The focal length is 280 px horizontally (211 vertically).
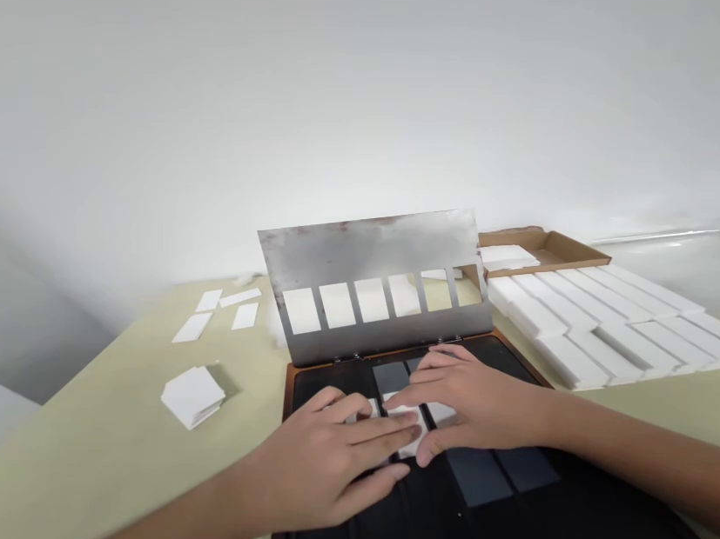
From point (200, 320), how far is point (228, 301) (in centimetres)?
6.9

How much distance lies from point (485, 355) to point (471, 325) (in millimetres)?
55

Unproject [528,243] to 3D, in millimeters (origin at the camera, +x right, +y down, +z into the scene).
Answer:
(397, -82, 613)

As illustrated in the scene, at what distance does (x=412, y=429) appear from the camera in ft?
0.945

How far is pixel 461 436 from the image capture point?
0.829ft

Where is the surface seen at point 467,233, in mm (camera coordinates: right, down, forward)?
(149, -66, 367)

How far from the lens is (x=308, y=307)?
1.207 feet

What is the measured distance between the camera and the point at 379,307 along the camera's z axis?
378 mm

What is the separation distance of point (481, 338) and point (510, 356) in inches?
1.88

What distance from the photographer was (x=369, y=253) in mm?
360

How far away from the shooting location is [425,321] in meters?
0.386

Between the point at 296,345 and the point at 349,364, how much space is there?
0.080 meters

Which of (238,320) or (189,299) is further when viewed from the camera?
(189,299)

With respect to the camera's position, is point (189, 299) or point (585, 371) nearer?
point (585, 371)

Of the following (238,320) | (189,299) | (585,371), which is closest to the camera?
(585,371)

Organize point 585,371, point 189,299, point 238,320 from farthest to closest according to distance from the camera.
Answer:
point 189,299 > point 238,320 > point 585,371

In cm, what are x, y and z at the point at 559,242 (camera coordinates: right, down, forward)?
(45.4, -8.2, 58.6)

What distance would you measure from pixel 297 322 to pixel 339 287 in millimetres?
81

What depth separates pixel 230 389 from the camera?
1.245ft

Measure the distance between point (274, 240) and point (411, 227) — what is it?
0.175 m

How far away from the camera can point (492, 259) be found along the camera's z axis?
584mm

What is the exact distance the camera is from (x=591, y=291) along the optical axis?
416 mm
